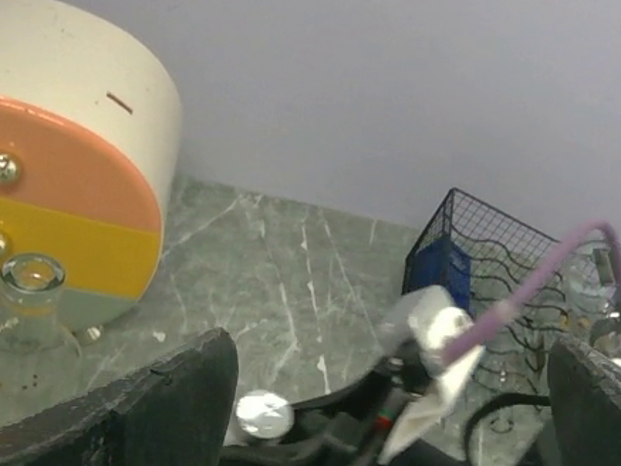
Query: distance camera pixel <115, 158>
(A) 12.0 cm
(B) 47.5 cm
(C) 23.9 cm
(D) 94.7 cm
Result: B
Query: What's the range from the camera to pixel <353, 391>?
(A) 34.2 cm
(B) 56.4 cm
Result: A
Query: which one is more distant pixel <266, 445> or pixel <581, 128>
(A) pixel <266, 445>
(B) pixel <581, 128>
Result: B
